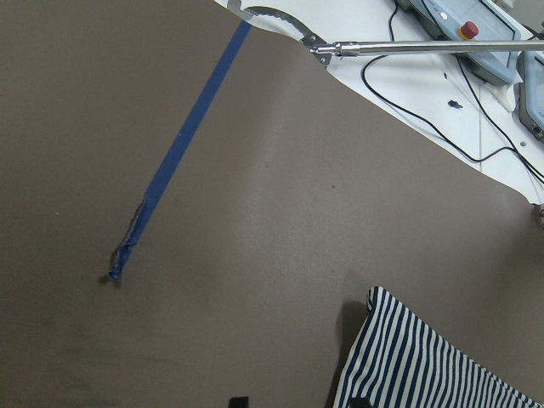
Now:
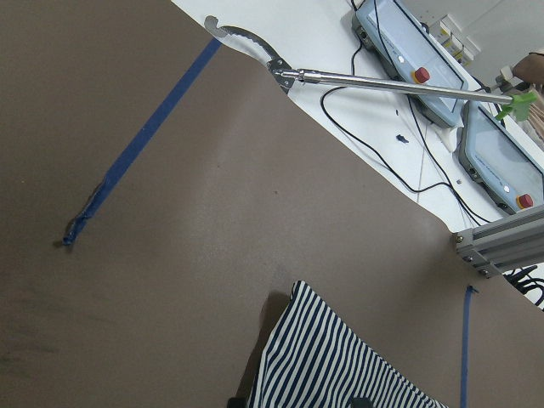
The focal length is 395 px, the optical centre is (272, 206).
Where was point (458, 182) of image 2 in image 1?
[522, 144]
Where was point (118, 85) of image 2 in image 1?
[146, 89]
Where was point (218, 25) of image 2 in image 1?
[242, 7]
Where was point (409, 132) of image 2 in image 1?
[461, 95]
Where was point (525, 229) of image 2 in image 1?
out of view
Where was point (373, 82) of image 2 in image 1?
[417, 46]
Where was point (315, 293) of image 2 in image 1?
[396, 299]
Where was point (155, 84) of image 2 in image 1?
[186, 82]
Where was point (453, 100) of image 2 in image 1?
[506, 54]
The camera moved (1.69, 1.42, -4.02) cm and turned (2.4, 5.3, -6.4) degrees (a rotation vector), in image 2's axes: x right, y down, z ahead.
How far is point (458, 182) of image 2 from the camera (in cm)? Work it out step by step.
In image 1: (522, 144)
Lens distortion: small
Corrected for the turn = (522, 144) rotated by (-2.4, -5.3, 6.4) degrees = (477, 188)
Disparity in x = 477 - 458 = 19 px
Pixels from centre = 477 - 272 = 205 px
Depth = (focal length * move right - pixels from centre * move ahead) / disparity = (395 * 1.69 - 205 * (-4.02)) / 19 = (667.55 - (-824.1)) / 19 = 1491.65 / 19 = 78.5 cm
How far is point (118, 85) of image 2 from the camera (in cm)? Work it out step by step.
In image 1: (146, 89)
Lens distortion: small
Corrected for the turn = (146, 89) rotated by (-2.4, -5.3, 6.4) degrees = (120, 88)
Disparity in y = 88 - 85 = 3 px, too small to triangulate
Depth by eye ~ 31.4 cm
